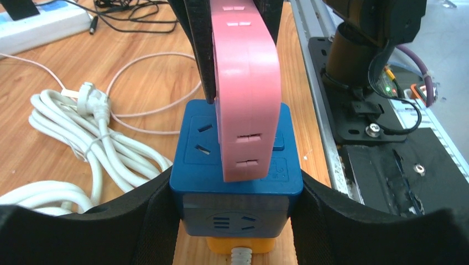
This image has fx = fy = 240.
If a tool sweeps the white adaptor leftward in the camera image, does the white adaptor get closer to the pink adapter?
no
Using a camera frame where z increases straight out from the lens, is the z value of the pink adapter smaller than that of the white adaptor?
yes
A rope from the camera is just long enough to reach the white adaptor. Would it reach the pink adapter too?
yes
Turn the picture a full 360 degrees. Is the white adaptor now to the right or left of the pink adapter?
left
